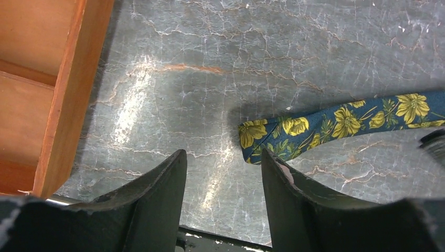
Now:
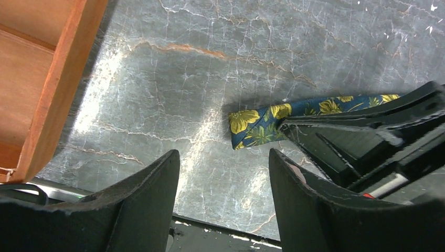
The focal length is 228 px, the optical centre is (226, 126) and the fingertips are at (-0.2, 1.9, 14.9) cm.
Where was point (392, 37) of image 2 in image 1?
[409, 29]
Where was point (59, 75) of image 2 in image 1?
[60, 107]
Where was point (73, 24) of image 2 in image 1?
[67, 61]
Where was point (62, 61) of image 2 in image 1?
[61, 94]
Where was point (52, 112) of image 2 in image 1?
[60, 136]
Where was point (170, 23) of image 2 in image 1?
[164, 45]
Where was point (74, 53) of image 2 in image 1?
[73, 86]
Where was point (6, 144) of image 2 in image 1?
[30, 168]
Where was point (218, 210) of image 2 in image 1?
[227, 222]
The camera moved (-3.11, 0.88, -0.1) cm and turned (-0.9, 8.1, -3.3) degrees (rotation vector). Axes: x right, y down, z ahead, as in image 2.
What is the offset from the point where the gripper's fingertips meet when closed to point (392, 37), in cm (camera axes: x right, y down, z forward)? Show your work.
In image 1: (409, 29)
Lens distortion: small
Without the rotation = (409, 29) rotated by (0.9, -8.1, 3.3) degrees = (367, 43)
Shift in x = 367 − 392 = -25 px
Pixels from centre = 367 − 226 = 141 px
Depth = (focal length × move right − pixels from centre × move ahead) ÷ shift = (228 × (-3.11) − 141 × (-0.1)) ÷ (-25) = (-709.08 − (-14.1)) ÷ (-25) = -694.98 ÷ (-25) = 27.8 cm
Right of the camera ≈ 20.6 cm
Down from the camera ≈ -11.1 cm
From the fingertips = (right, down, depth) − fingertips = (20.6, -11.1, 27.8) − (-0.2, 1.9, 14.9) = (20.8, -13.0, 12.9) cm
Would the fingertips close on that exact spot? no
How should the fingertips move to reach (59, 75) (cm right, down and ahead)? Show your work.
In image 1: (60, 107)
Lens distortion: small
Without the rotation = (60, 107) rotated by (0.9, -8.1, 3.3) degrees = (6, 89)
Shift in x = 6 − 59 = -53 px
Pixels from centre = 6 − 226 = -220 px
Depth = (focal length × move right − pixels from centre × move ahead) ÷ shift = (228 × (-3.11) − (-220) × (-0.1)) ÷ (-53) = (-709.08 − 22) ÷ (-53) = -731.08 ÷ (-53) = 13.8 cm
Right of the camera = (x − centre x) × depth ÷ focal length = (59 − 226) × 13.8 ÷ 228 = -10.1 cm
Down from the camera = (y − centre y) × depth ÷ focal length = (75 − 126) × 13.8 ÷ 228 = -3.1 cm
From the fingertips = (right, down, depth) − fingertips = (-10.1, -3.1, 13.8) − (-0.2, 1.9, 14.9) = (-9.9, -5.0, -1.1) cm
Would the fingertips close on that exact spot? no
